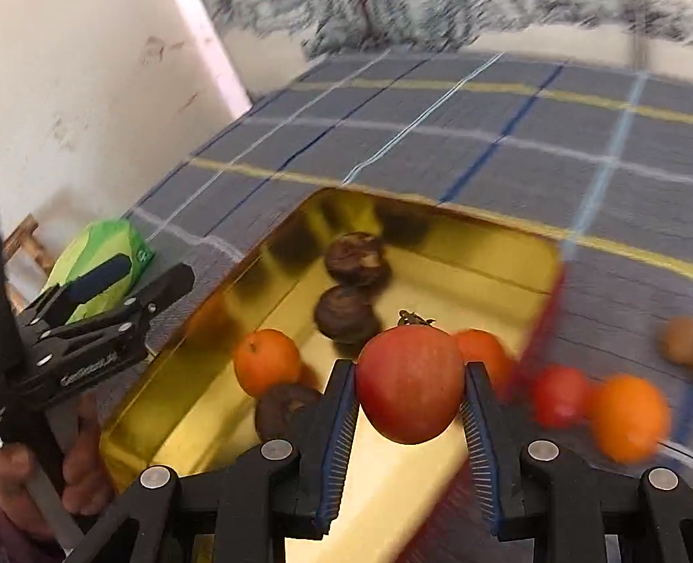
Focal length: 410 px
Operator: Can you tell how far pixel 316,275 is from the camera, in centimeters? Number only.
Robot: 29.7
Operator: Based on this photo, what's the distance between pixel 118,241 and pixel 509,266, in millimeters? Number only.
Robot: 359
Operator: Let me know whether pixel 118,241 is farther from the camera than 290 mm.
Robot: yes
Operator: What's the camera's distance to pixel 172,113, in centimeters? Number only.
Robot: 101.4
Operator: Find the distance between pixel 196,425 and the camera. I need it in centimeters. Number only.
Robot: 24.3
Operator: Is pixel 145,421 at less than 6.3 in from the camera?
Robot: no
